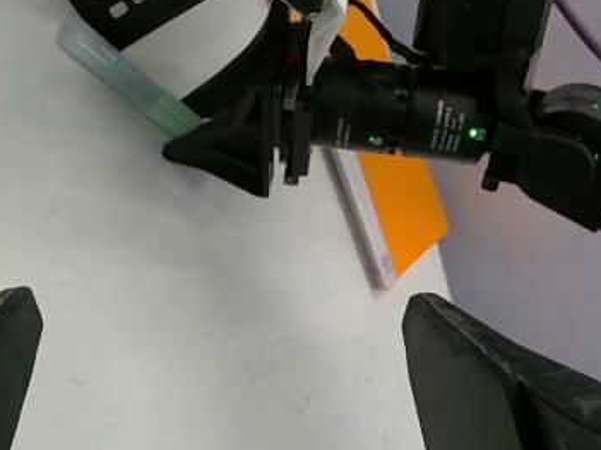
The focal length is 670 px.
Give me the range from the camera to the surface at x=11, y=426. Tell me briefly.
Roughly 129 mm.
The highlighter at x=125, y=84 to the surface at x=11, y=426, how far? Tell me briefly.
Best guess: 338 mm.
How far would I have to move to get from the surface at x=24, y=187 to the surface at x=324, y=64 in a straight line? Tell me briefly.
Close to 183 mm.
Could you estimate how far the highlighter at x=125, y=84 is from the camera? Tell me briefly.
434 mm from the camera.
Where along the depth axis is the surface at x=290, y=117, counting from the camera? Tell me briefly.
About 393 mm.
